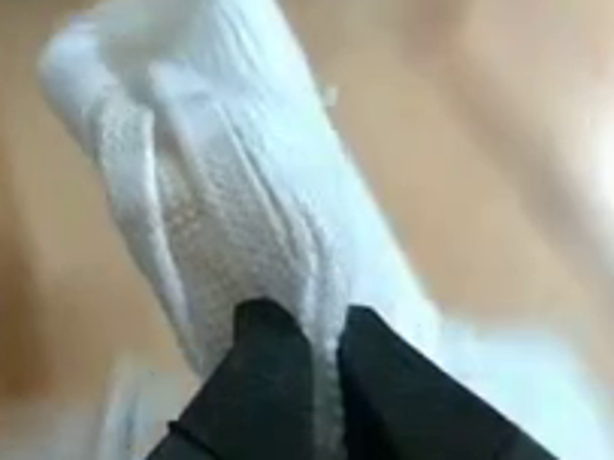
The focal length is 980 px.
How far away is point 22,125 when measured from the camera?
1.224ft

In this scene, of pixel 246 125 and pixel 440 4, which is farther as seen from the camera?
pixel 440 4

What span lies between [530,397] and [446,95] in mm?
153

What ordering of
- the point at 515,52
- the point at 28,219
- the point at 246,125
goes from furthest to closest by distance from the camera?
the point at 515,52
the point at 28,219
the point at 246,125

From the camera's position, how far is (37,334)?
1.020 ft

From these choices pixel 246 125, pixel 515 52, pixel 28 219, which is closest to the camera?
pixel 246 125

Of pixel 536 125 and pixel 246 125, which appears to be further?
pixel 536 125

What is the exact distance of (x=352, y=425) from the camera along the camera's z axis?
0.086m

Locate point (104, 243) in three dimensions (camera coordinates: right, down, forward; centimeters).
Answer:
(-7.1, 0.5, 34.0)

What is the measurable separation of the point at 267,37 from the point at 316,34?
315mm

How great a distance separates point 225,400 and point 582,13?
0.441 meters

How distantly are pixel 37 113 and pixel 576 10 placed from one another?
0.265 meters

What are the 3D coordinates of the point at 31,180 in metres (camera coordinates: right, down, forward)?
(-0.101, -0.018, 0.355)

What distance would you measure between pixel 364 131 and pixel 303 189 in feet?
0.948

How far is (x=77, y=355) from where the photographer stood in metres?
0.308

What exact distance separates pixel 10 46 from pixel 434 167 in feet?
0.597

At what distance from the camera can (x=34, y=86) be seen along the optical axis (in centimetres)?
38.8

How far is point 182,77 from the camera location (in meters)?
0.126

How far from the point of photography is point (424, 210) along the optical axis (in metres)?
0.375

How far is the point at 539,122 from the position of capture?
0.420 meters

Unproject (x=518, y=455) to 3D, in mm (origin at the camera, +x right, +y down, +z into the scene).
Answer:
(15, 16, 73)

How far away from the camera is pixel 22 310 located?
0.316m

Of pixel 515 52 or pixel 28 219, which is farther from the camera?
pixel 515 52
